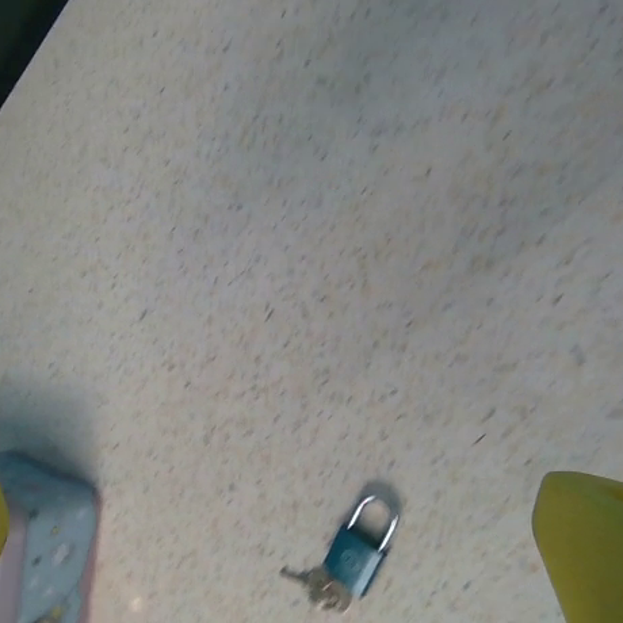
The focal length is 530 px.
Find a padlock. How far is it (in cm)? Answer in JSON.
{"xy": [354, 561], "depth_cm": 25.6}
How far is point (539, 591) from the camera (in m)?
0.214
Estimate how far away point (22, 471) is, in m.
0.378
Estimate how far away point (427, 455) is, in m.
0.245
